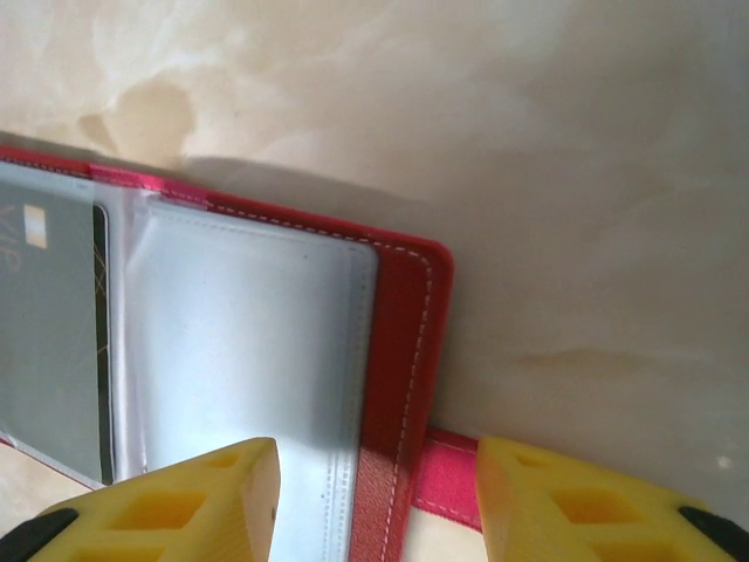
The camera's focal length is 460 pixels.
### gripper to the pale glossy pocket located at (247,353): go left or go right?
left

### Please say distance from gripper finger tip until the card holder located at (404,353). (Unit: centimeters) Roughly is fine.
2

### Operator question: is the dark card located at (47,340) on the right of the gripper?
No

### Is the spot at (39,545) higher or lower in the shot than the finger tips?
Lower

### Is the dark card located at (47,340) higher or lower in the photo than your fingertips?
Higher

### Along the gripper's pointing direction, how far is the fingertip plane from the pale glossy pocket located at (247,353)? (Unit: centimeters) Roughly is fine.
2

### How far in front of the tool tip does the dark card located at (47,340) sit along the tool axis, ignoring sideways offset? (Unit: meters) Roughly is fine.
0.05

